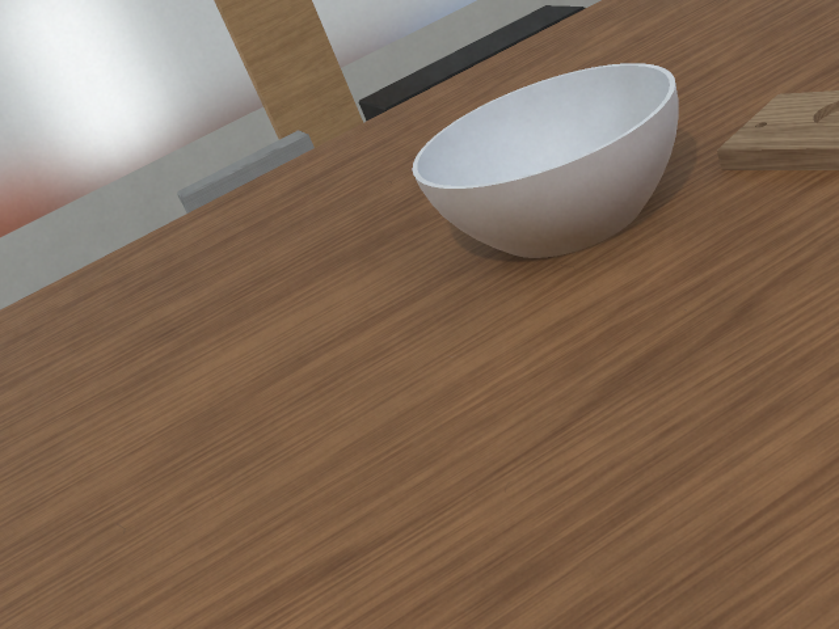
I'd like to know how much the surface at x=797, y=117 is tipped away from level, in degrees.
0 degrees
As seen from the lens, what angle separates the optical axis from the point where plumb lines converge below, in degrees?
64 degrees
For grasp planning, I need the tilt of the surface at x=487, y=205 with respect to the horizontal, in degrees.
79 degrees
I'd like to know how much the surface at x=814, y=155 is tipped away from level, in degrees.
88 degrees
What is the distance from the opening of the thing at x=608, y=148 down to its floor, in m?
0.052 metres
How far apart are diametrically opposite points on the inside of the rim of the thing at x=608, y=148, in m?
0.127 metres
